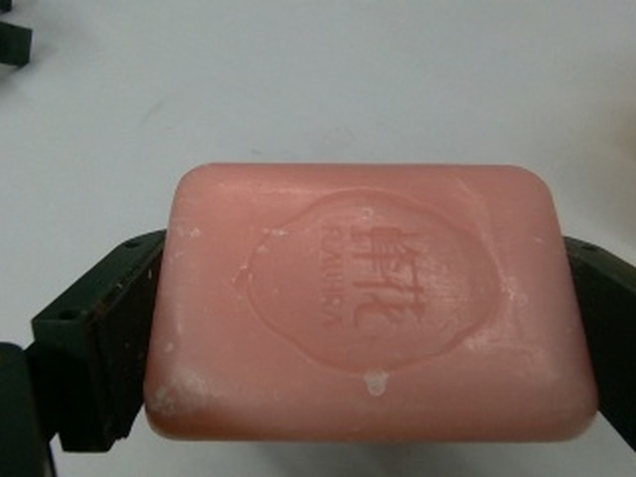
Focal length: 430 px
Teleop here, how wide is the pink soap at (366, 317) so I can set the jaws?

roughly 1.9 inches

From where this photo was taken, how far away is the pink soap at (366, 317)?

About 2.8 inches from the camera.

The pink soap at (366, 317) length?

2.8 inches end to end.

